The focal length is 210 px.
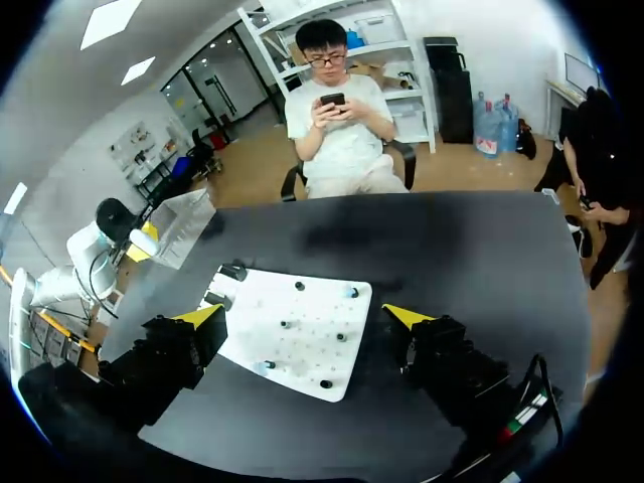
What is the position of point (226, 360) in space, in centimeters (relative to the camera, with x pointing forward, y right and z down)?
(26.9, -12.9, 19.4)

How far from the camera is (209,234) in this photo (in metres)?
0.525

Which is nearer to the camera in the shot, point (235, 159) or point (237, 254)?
point (237, 254)

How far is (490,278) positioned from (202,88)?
16.910 feet

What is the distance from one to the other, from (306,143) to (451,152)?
144.3 cm

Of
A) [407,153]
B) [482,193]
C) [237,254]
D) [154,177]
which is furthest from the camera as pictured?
[154,177]

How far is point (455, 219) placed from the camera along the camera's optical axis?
11.00 inches

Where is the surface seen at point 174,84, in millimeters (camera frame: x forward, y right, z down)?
(3069, -2990, -3327)

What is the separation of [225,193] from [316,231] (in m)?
2.378

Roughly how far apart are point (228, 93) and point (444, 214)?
4.757m

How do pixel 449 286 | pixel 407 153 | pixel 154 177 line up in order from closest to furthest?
pixel 449 286 → pixel 407 153 → pixel 154 177

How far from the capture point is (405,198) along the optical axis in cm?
35.0

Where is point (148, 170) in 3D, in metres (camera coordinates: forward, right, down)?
(2.953, -2.980, -1.186)

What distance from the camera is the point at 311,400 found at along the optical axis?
0.646ft

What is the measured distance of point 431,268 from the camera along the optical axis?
0.252 metres

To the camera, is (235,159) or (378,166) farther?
(235,159)

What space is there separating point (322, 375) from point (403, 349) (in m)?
0.182

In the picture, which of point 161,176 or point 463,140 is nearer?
point 463,140

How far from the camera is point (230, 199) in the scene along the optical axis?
2.290 meters

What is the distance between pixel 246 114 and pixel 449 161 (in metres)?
4.045

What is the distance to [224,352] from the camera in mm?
275

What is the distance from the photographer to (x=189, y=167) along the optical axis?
3002mm

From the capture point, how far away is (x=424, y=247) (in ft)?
0.908
